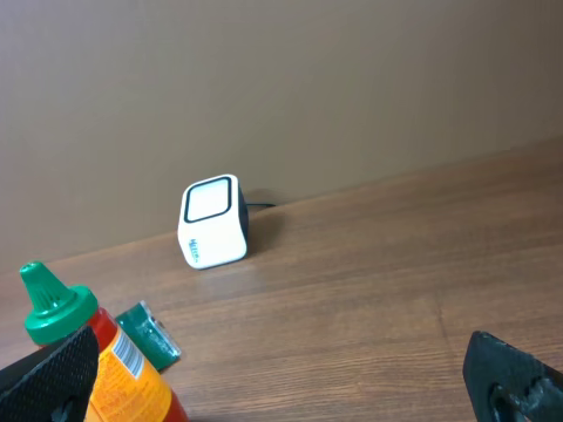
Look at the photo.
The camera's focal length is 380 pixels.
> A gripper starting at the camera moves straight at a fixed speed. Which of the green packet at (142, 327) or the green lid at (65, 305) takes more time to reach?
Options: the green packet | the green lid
the green packet
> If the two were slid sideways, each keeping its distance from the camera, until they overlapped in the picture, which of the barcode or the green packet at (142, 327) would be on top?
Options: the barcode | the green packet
the barcode
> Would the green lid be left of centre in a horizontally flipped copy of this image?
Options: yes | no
no
